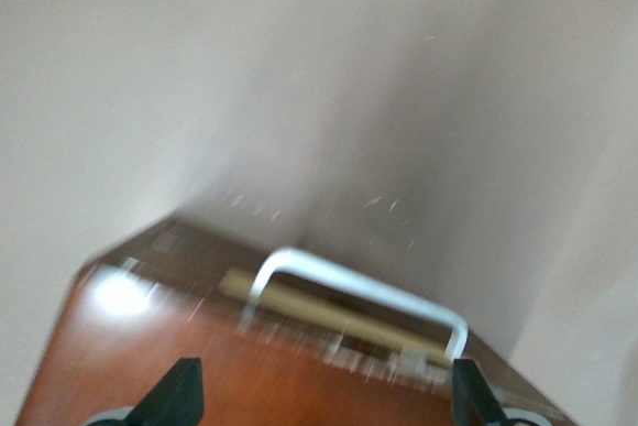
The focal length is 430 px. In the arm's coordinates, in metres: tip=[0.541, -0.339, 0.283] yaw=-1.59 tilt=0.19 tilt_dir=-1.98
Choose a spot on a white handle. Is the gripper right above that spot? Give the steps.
White handle: at (299, 263)
Where the gripper would land: (303, 264)
Error right in the picture ~ -0.003 m
Error up in the picture ~ 0.002 m
Picture right, in the arm's axes = (cos(yaw), sin(yaw)) = (cos(-1.59), sin(-1.59)) = (-0.019, -1.000)
Picture up, in the arm's axes = (-sin(yaw), cos(yaw)) = (1.000, -0.019)
Move = error right * picture right + error up * picture up = -0.003 * (-0.019, -1.000) + 0.002 * (1.000, -0.019) = (0.002, 0.003) m
New position = tip + move = (0.541, -0.339) + (0.002, 0.003) = (0.543, -0.336) m
Length of the move = sqrt(0.002**2 + 0.003**2) = 0.004 m
Lined up (within 0.02 m)? 0.004 < 0.02, so yes
